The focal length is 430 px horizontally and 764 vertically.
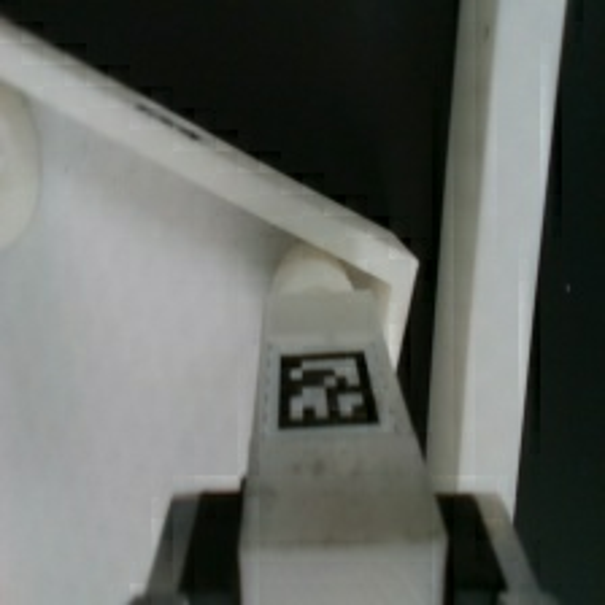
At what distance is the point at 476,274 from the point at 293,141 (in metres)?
0.066

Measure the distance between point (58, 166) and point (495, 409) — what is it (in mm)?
153

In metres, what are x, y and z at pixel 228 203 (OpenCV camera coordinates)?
(-0.028, -0.019, 0.152)

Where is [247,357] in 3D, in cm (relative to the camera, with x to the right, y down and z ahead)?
(-2.2, 1.3, 16.0)

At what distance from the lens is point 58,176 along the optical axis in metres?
0.148

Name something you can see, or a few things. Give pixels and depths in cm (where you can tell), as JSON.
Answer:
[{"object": "white rail", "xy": [487, 190], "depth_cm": 12.8}, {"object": "leg", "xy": [328, 387]}]

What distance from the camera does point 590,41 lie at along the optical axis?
153mm

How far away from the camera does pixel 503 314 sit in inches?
5.23

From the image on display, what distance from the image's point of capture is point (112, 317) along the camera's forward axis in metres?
0.155

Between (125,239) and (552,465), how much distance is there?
0.172 meters

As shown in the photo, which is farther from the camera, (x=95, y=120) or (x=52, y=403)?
(x=52, y=403)

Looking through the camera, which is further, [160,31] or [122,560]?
[122,560]

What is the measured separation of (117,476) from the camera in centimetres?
16.3

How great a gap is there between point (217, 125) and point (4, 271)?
0.081 meters

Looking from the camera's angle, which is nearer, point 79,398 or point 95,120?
point 95,120

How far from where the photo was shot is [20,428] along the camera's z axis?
0.159m

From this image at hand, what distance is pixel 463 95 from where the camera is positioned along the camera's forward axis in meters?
0.144

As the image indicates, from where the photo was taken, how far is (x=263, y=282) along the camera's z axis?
15.6 cm
